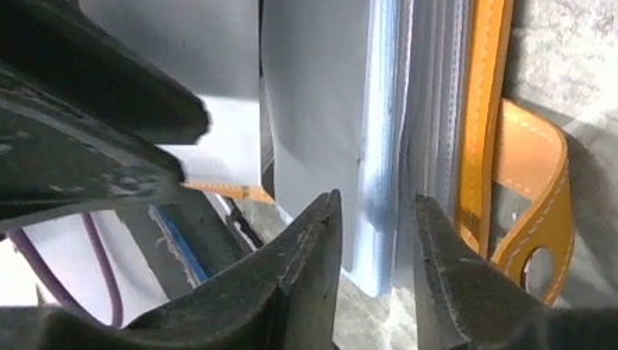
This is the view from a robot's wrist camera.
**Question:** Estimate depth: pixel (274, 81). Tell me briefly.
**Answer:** 18.2 cm from the camera.

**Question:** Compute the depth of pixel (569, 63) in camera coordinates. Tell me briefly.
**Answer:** Approximately 11.8 cm.

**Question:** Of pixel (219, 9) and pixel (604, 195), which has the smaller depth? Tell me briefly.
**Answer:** Looks like pixel (604, 195).

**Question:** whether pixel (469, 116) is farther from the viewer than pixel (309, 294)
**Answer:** Yes

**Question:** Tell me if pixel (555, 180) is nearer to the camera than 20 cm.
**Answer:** Yes

